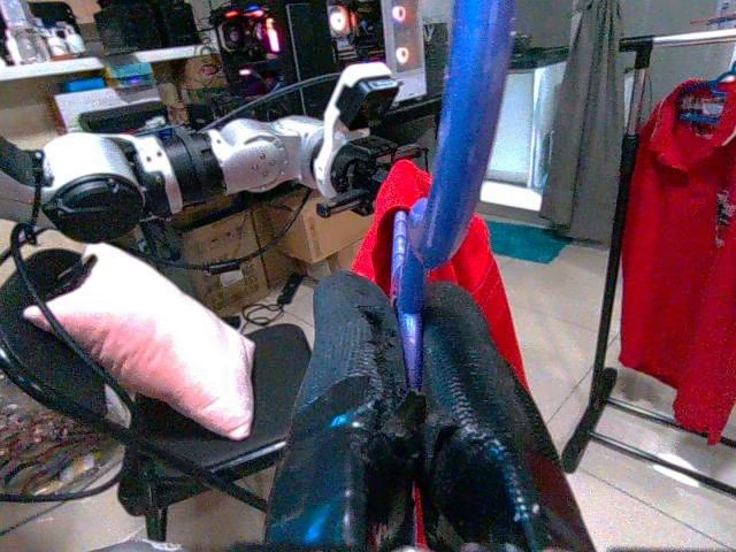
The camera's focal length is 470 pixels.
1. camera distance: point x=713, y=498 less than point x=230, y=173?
No.
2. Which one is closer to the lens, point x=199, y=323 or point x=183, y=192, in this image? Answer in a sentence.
Weighing point x=199, y=323 against point x=183, y=192 for camera distance, the nearer is point x=183, y=192.
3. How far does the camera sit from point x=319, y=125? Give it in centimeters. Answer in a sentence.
From where the picture was taken, point x=319, y=125 is about 43.4 centimeters away.
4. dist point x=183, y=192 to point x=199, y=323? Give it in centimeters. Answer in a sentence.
The estimated distance from point x=199, y=323 to point x=183, y=192 is 50.6 centimeters.
